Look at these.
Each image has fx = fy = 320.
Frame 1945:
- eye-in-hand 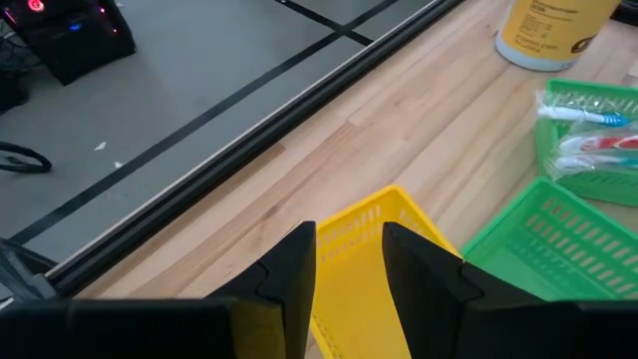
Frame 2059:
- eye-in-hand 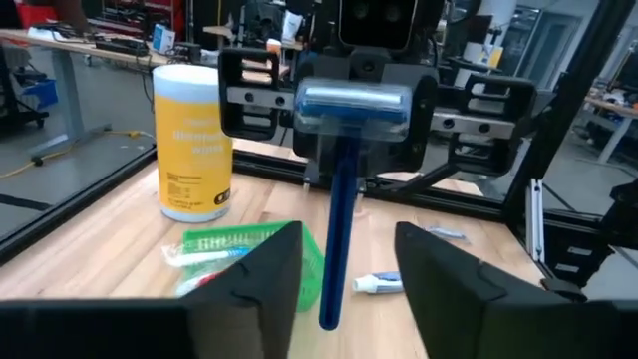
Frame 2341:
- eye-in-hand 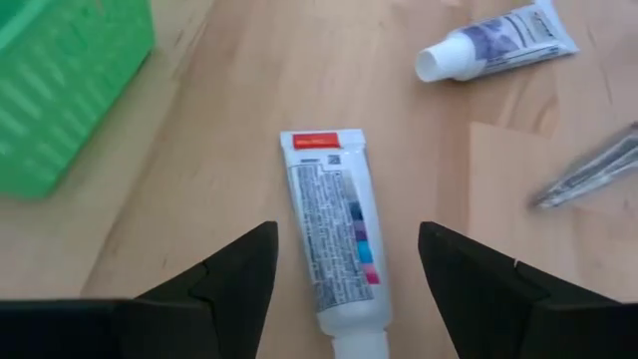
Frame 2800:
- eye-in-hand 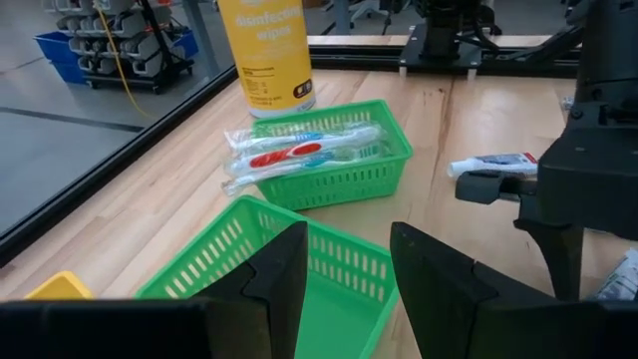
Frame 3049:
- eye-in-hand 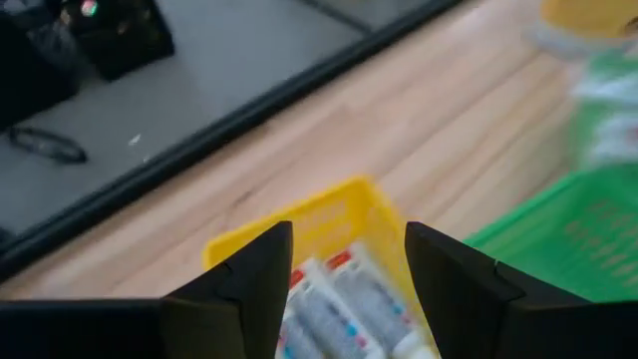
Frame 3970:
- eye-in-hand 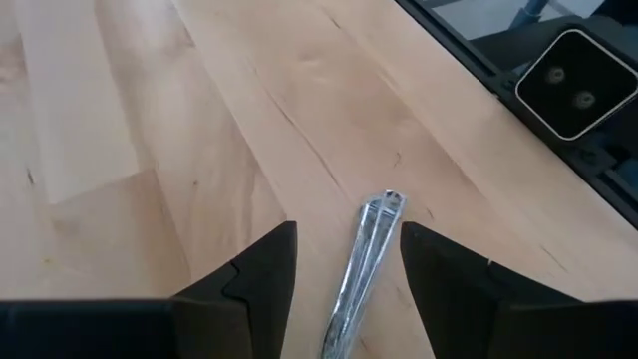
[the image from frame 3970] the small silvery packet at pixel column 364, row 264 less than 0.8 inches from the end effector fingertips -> no
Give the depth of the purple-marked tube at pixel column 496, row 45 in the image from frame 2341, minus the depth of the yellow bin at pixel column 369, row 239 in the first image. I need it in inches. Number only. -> -5.2
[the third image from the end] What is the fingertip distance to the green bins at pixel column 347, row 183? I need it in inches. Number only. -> 7.8
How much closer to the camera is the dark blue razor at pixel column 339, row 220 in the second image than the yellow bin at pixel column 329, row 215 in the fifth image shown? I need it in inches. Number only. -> 3.7
